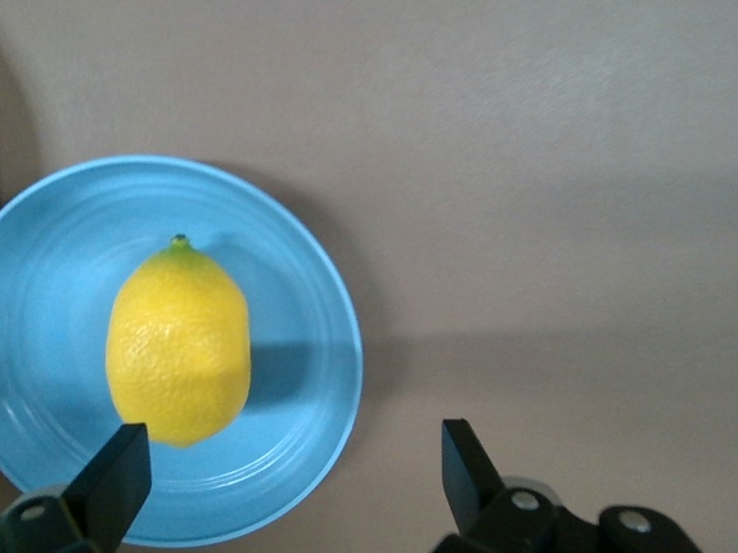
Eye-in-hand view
Compared with the lemon, which side is the blue plate near <300, 310> on in the image, left or right?
Right.

Is the lemon narrow enough to fit between gripper fingers opened all the way to 3 centimeters?
No.

